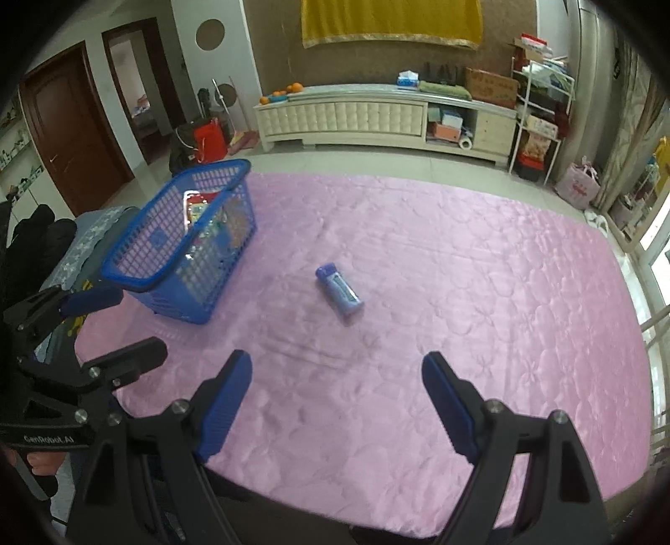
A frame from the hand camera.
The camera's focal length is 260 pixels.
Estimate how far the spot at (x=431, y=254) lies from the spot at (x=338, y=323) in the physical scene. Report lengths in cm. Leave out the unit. 17.3
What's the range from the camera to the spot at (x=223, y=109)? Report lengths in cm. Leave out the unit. 156.2
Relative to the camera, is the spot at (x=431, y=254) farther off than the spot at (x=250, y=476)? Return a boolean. True
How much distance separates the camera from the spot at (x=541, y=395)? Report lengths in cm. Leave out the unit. 21.7
